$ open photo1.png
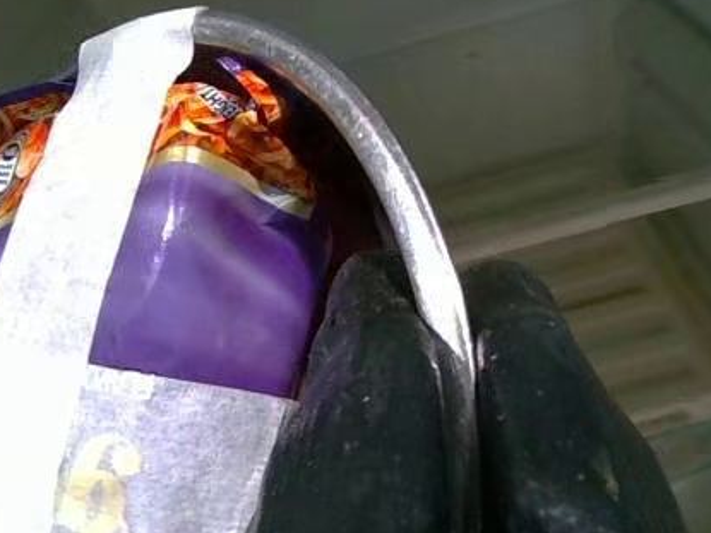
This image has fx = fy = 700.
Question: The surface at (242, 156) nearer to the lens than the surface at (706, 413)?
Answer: yes

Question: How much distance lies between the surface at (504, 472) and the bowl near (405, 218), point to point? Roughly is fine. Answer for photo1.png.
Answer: 3 cm

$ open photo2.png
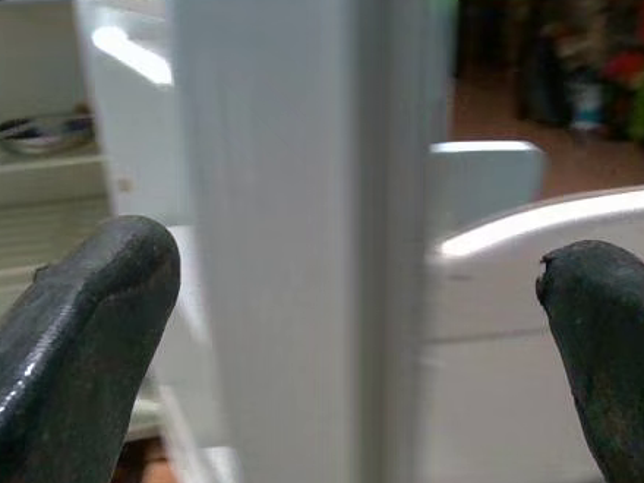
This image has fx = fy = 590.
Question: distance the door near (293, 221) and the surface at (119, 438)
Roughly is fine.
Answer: 21 cm

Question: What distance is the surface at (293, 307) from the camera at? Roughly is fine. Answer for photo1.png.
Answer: 10 cm

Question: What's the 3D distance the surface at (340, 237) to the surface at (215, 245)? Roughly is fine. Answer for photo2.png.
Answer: 6 cm

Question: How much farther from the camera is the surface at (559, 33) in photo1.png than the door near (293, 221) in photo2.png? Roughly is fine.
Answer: 17 cm

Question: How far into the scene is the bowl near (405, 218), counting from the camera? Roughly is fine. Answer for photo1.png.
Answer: 8 cm

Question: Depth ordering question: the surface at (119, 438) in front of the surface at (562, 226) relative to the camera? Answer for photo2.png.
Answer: yes

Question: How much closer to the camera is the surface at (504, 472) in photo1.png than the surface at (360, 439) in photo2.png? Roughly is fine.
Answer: 30 cm

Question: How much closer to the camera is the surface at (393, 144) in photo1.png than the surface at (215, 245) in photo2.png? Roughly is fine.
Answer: 19 cm

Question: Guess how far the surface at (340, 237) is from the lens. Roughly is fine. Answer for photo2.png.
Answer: 30 cm

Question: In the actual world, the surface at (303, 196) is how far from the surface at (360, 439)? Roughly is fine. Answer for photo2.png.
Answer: 17 cm

